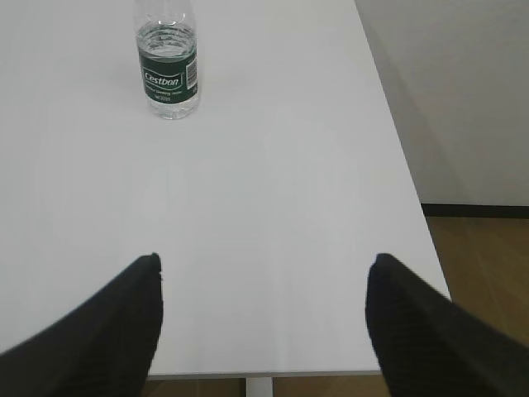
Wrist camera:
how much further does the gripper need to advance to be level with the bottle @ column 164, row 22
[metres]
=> 0.296
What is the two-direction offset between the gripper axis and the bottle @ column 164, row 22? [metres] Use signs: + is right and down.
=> -0.083, -0.053
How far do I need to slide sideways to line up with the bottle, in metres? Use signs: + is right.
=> -0.083
